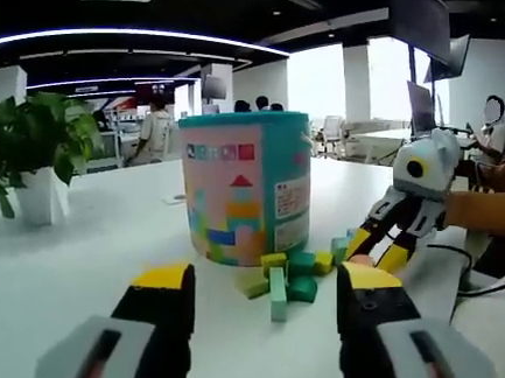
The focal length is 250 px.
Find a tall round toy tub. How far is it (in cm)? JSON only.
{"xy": [247, 161], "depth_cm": 28.9}
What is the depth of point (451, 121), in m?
3.462
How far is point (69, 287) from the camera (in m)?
0.221
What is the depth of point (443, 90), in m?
3.501
